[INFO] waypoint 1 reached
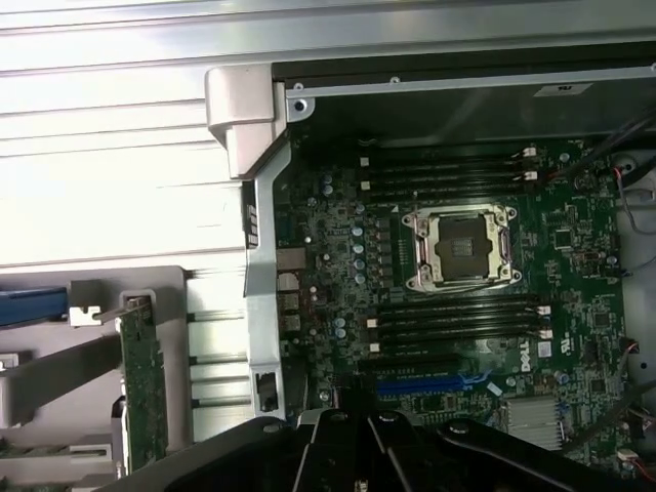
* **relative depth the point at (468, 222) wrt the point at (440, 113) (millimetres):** 76
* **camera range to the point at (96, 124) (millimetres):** 373
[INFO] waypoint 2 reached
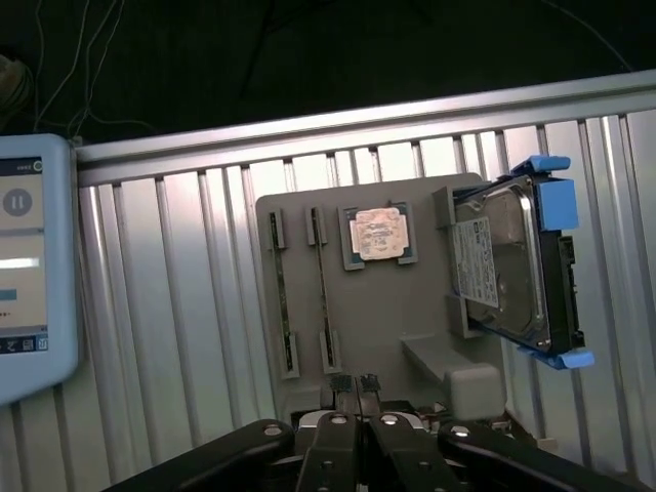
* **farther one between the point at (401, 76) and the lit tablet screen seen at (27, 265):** point at (401, 76)
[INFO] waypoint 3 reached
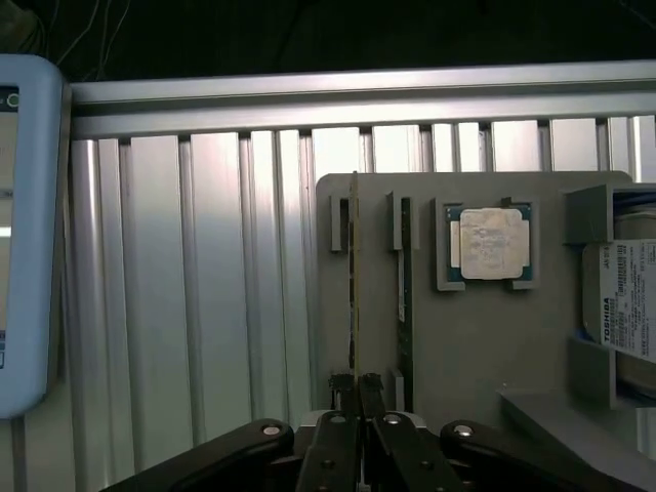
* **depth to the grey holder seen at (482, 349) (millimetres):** 259
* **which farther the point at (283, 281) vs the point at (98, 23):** point at (98, 23)
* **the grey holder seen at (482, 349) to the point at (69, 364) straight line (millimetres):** 271
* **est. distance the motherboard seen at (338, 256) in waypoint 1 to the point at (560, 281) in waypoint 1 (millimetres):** 198
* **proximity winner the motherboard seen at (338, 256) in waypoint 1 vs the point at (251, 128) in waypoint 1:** point at (251, 128) in waypoint 1
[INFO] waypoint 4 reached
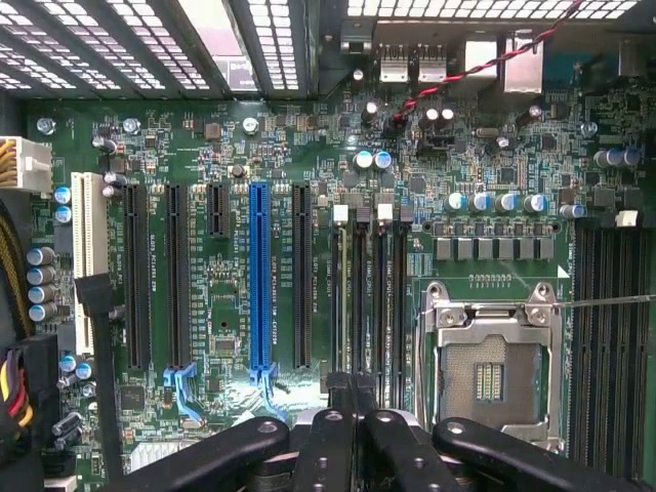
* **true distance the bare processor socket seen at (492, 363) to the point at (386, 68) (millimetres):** 154
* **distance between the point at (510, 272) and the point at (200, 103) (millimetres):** 179
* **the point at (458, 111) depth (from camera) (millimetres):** 203
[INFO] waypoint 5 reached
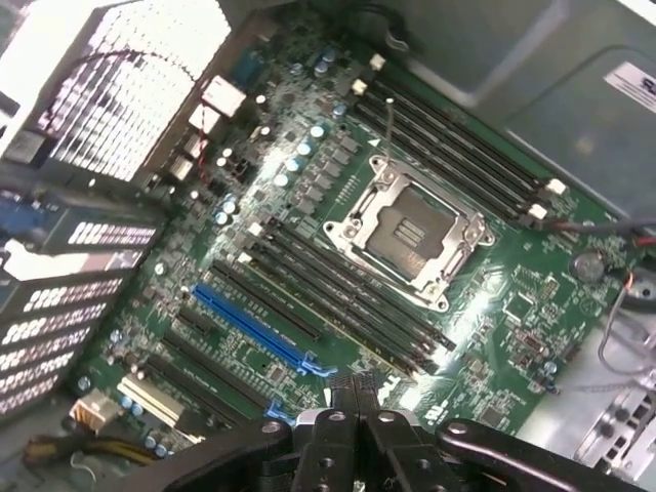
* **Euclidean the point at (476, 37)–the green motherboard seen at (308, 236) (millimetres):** 156
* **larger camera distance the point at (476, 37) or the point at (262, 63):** point at (262, 63)
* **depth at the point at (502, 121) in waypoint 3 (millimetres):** 267
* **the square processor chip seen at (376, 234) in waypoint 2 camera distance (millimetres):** 351
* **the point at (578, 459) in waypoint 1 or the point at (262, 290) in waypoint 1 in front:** point at (262, 290) in waypoint 1
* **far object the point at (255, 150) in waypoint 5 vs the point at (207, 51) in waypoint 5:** point at (255, 150) in waypoint 5
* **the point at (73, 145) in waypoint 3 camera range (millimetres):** 263
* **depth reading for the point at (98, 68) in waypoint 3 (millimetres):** 1096
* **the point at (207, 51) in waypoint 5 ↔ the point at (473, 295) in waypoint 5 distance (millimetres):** 233
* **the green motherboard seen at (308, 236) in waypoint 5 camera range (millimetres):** 284
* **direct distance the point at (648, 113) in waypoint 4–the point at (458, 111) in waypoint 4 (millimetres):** 99
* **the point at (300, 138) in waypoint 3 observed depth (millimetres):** 272
